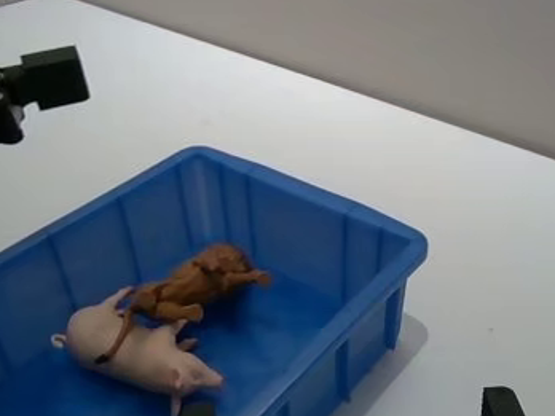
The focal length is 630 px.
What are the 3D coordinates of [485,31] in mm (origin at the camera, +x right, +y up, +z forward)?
(177, 151, 531)

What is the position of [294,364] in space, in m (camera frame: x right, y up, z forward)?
(0.007, -0.067, 0.267)

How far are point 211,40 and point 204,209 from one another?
400 millimetres

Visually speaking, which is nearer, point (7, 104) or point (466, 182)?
point (7, 104)

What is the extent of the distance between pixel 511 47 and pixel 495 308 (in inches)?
9.77

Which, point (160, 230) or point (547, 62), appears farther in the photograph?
point (547, 62)

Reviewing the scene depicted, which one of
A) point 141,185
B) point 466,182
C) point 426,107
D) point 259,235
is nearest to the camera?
point 141,185

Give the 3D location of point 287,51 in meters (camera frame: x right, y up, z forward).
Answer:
(0.013, 0.169, 0.698)

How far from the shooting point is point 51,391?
348 millimetres

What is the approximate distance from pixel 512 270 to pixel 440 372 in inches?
4.28

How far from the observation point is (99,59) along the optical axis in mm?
728

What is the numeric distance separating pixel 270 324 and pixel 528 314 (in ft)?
0.532

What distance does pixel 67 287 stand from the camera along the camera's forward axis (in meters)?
0.368

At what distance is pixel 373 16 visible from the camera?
60.3 centimetres

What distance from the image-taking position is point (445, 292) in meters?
0.400

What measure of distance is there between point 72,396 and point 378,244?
18.7 centimetres

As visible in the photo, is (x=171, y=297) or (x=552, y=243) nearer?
(x=171, y=297)

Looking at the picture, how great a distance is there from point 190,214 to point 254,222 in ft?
0.154

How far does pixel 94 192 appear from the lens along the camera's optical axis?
51.5 cm

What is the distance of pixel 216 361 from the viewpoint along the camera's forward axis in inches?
14.13

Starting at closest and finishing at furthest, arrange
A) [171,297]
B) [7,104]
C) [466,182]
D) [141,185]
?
1. [7,104]
2. [171,297]
3. [141,185]
4. [466,182]

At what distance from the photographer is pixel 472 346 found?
36.1 cm

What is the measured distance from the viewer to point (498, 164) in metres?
0.526
